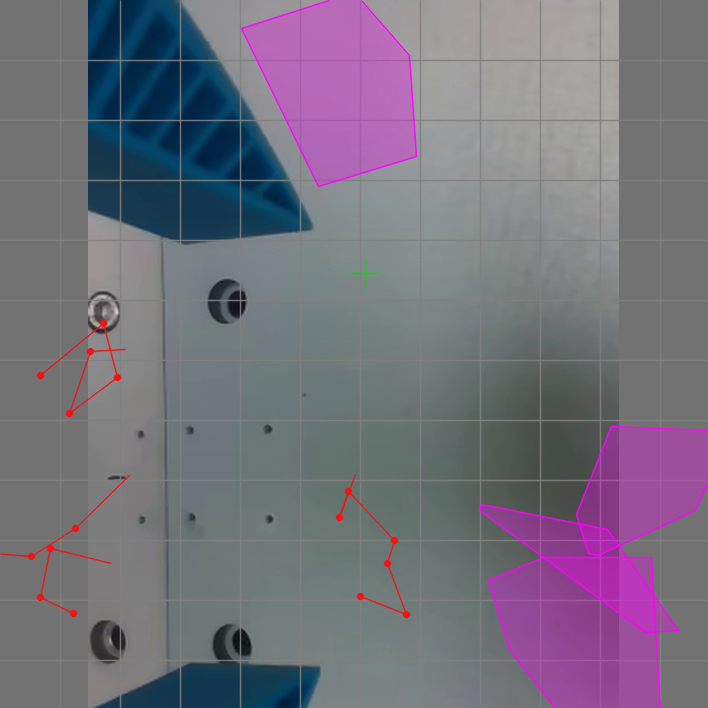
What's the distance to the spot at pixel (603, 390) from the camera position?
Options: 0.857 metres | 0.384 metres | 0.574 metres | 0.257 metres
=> 0.384 metres
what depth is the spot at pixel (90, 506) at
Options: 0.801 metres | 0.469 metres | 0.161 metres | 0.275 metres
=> 0.469 metres
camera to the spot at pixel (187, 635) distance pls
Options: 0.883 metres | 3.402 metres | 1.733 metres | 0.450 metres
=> 0.450 metres
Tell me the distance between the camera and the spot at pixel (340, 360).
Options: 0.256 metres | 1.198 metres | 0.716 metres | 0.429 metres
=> 0.429 metres
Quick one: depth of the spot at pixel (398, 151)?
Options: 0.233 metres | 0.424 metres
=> 0.424 metres
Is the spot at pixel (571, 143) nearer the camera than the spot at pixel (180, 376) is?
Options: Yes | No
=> Yes
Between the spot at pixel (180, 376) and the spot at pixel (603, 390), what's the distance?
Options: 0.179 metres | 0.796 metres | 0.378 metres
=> 0.179 metres
